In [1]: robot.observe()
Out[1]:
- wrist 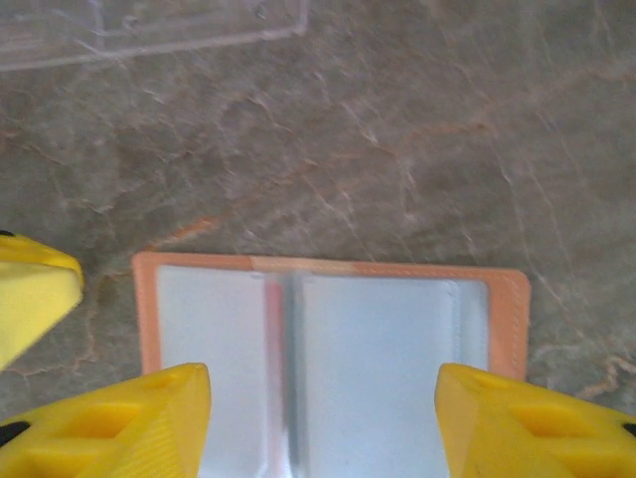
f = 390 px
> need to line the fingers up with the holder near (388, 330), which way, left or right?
Right
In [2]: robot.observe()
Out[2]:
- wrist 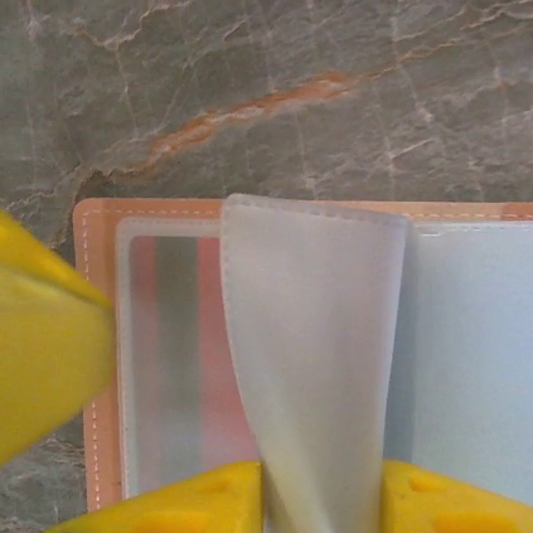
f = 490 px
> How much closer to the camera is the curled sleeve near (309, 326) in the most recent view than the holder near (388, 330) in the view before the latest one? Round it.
4 cm
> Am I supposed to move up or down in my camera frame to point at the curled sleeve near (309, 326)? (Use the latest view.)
Up
